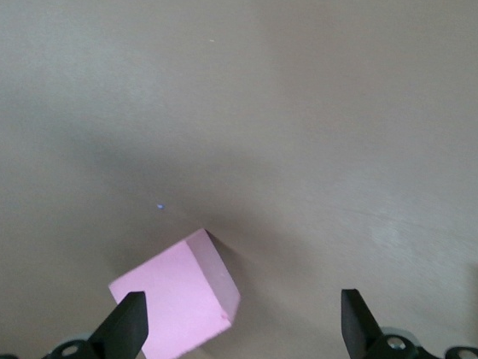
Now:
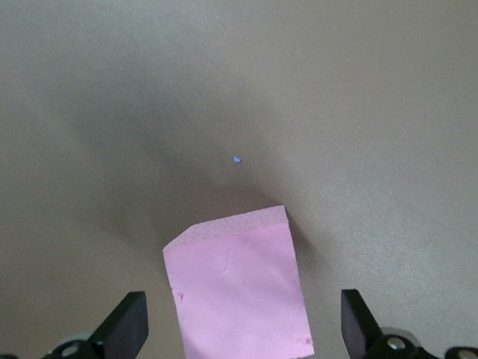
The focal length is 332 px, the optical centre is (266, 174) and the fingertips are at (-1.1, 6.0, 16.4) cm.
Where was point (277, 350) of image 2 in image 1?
[206, 330]
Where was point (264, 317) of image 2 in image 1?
[189, 309]
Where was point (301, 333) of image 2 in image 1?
[218, 313]
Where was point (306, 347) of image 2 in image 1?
[224, 322]
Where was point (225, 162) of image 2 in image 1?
[152, 211]
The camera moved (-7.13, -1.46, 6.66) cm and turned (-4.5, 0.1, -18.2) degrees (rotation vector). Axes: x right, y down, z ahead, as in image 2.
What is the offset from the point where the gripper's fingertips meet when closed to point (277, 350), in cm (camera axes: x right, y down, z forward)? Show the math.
Match in image 1: (206, 330)
Lens distortion: small
Corrected for the turn = (206, 330) rotated by (4.5, -0.1, 18.2) degrees = (167, 274)
Parallax in x = 167 - 277 = -110 px
Pixels from centre = 167 - 266 = -99 px
Depth = (focal length * move right - pixels from centre * move ahead) / parallax = (332 * (-7.13) - (-99) * 6.66) / (-110) = (-2367.16 - (-659.34)) / (-110) = -1707.82 / (-110) = 15.5 cm
Right of the camera = (x - centre x) * depth / focal length = (277 - 266) * 15.5 / 332 = 0.5 cm
Down from the camera = (y - centre y) * depth / focal length = (350 - 174) * 15.5 / 332 = 8.2 cm
From the fingertips = (right, down, depth) - fingertips = (0.5, 8.2, 15.5) - (-1.1, 6.0, 16.4) = (1.6, 2.2, -0.9) cm
Between the fingers? no
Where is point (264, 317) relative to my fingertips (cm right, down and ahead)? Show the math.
Match in image 1: (189, 309)
Lens distortion: small
Corrected for the turn = (189, 309) rotated by (4.5, -0.1, 18.2) degrees = (157, 250)
Parallax in x = 157 - 264 = -107 px
Pixels from centre = 157 - 266 = -109 px
Depth = (focal length * move right - pixels from centre * move ahead) / parallax = (332 * (-7.13) - (-109) * 6.66) / (-107) = (-2367.16 - (-725.94)) / (-107) = -1641.22 / (-107) = 15.3 cm
Right of the camera = (x - centre x) * depth / focal length = (264 - 266) * 15.3 / 332 = -0.1 cm
Down from the camera = (y - centre y) * depth / focal length = (317 - 174) * 15.3 / 332 = 6.6 cm
From the fingertips = (right, down, depth) - fingertips = (-0.1, 6.6, 15.3) - (-1.1, 6.0, 16.4) = (1.0, 0.6, -1.1) cm
Between the fingers? yes
